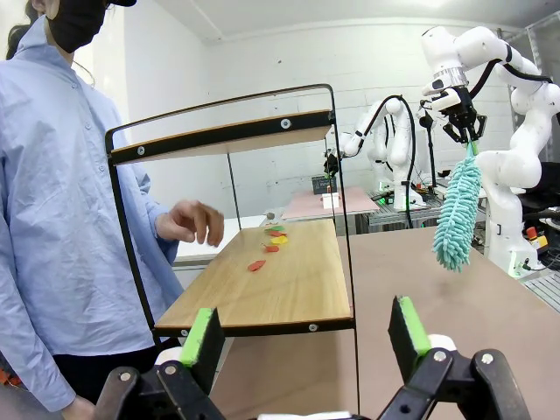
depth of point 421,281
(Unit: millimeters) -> It's 650 millimeters away.
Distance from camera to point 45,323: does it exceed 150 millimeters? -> Yes
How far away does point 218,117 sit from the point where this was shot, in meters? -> Around 3.532 meters.
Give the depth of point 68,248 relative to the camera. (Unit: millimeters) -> It's 395 millimeters away.
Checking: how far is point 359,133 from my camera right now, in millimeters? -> 1985 millimeters.
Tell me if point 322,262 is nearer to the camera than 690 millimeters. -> Yes
